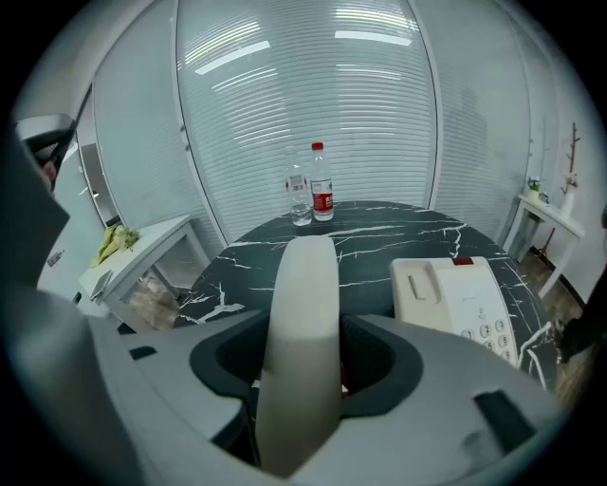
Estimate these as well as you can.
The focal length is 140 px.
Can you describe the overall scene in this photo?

A gripper holds a long, pale object above a dark table with white veining, where a telephone base and two plastic bottles also sit. Behind the table are glass panels with closed blinds, and white side tables stand to the left and right.

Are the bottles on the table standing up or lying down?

Standing upright

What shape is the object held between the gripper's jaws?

It is long and narrow with rounded corners at its far end.

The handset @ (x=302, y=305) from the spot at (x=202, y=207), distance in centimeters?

78.5 cm

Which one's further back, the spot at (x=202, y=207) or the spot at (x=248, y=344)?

the spot at (x=202, y=207)

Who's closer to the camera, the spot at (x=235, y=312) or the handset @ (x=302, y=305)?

the handset @ (x=302, y=305)

